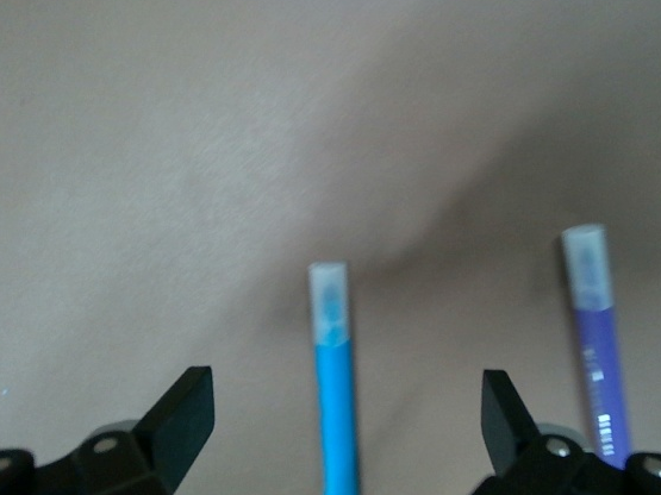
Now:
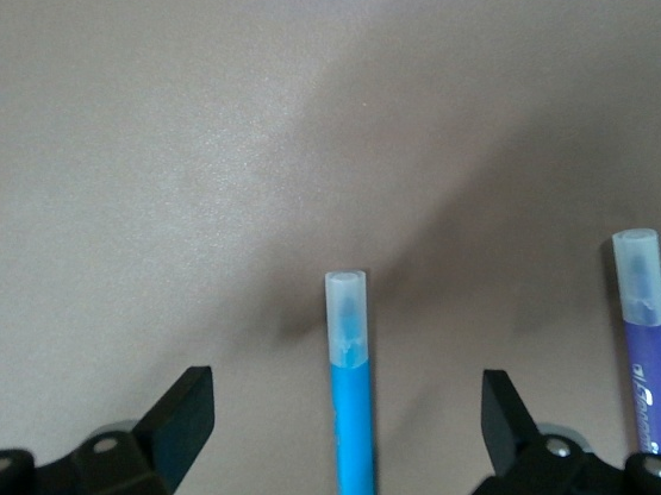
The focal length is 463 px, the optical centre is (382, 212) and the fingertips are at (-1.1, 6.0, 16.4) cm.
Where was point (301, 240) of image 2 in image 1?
[290, 235]
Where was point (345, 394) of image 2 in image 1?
[329, 376]
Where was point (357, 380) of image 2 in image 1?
[340, 364]
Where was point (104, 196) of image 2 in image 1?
[116, 196]
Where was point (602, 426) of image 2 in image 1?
[557, 407]
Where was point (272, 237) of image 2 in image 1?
[263, 231]
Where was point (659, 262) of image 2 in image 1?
[605, 253]
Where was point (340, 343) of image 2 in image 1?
[322, 325]
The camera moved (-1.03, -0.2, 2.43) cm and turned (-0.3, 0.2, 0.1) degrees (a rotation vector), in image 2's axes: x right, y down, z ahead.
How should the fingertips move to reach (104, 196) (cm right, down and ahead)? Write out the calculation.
Same point in image 1: (116, 196)
Lens distortion: small
Corrected for the turn = (116, 196) rotated by (0.3, -0.2, -0.1) degrees = (114, 194)
Parallax in x = 114 − 104 = 10 px
Pixels from centre = 114 − 382 = -268 px
Depth = (focal length × move right − pixels from centre × move ahead) ÷ parallax = (463 × (-1.03) − (-268) × 2.43) ÷ 10 = (-476.89 − (-651.24)) ÷ 10 = 174.35 ÷ 10 = 17.4 cm
Right of the camera ≈ -10.6 cm
Down from the camera ≈ -0.6 cm
From the fingertips = (right, down, depth) − fingertips = (-10.6, -0.6, 17.4) − (-1.1, 6.0, 16.4) = (-9.5, -6.6, 1.0) cm
If I closed now, would that point be between the fingertips? no
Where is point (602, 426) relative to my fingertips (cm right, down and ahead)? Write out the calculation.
Same point in image 1: (557, 407)
Lens distortion: small
Corrected for the turn = (557, 407) rotated by (0.3, -0.2, -0.1) degrees = (555, 404)
Parallax in x = 555 − 602 = -47 px
Pixels from centre = 555 − 382 = 173 px
Depth = (focal length × move right − pixels from centre × move ahead) ÷ parallax = (463 × (-1.03) − 173 × 2.43) ÷ (-47) = (-476.89 − 420.39) ÷ (-47) = -897.28 ÷ (-47) = 19.1 cm
Right of the camera ≈ 9.2 cm
Down from the camera ≈ 9.0 cm
From the fingertips = (right, down, depth) − fingertips = (9.2, 9.0, 19.1) − (-1.1, 6.0, 16.4) = (10.3, 3.0, 2.7) cm
If I closed now, would that point be between the fingertips? no
